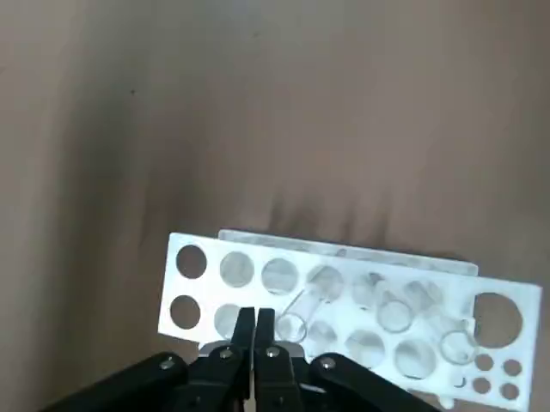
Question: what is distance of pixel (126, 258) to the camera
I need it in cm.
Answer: The depth is 33.9 cm.

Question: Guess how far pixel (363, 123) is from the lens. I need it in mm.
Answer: I'd estimate 294 mm.

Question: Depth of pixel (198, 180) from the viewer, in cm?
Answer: It's roughly 32.5 cm from the lens.

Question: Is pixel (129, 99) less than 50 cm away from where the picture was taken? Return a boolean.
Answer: True

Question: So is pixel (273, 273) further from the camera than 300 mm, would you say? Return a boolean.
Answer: False

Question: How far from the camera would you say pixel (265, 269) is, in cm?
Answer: About 21.6 cm.

